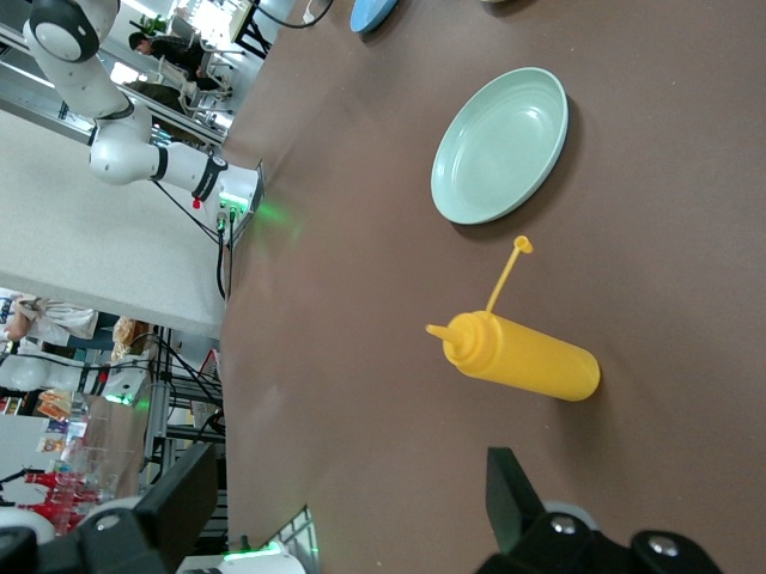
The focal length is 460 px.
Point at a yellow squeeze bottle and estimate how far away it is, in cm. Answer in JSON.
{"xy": [491, 347], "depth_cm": 31.4}
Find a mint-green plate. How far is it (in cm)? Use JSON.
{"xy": [500, 144], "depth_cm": 56.5}
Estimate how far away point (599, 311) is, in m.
0.411
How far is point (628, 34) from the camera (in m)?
0.471
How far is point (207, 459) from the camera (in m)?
0.142
